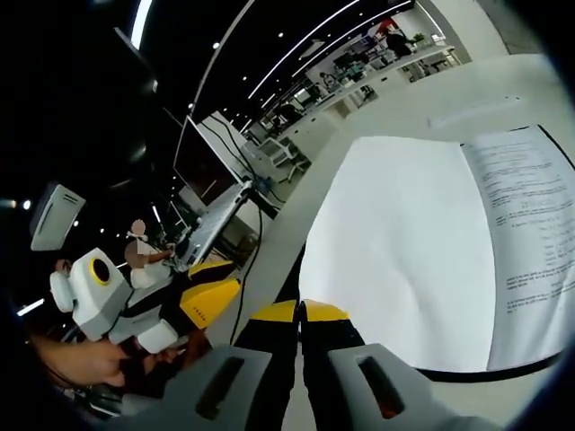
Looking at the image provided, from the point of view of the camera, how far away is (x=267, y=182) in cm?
379.7

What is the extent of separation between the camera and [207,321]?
0.376ft

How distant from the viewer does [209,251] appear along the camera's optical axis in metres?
0.386

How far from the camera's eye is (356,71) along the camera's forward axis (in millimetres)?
3978

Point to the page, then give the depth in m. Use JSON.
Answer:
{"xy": [403, 261], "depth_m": 0.167}

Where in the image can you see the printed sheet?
(529, 215)

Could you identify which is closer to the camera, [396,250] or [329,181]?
[396,250]

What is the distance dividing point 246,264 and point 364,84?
2.387m

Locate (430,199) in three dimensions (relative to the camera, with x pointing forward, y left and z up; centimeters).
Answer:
(18.3, -16.1, 2.3)

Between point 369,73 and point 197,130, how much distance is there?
10.530 ft

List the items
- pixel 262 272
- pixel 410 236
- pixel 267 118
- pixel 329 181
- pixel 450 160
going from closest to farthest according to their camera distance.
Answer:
pixel 410 236 → pixel 450 160 → pixel 262 272 → pixel 329 181 → pixel 267 118

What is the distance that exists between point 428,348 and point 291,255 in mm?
285

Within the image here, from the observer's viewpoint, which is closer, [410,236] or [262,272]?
[410,236]

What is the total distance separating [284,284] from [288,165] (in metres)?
3.110

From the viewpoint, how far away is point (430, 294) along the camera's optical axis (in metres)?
0.125

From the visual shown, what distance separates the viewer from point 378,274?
171 millimetres

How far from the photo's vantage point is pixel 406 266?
16.2 centimetres

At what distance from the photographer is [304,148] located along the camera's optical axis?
108.50 inches

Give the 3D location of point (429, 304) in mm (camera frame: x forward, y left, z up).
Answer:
(121, -115, -73)
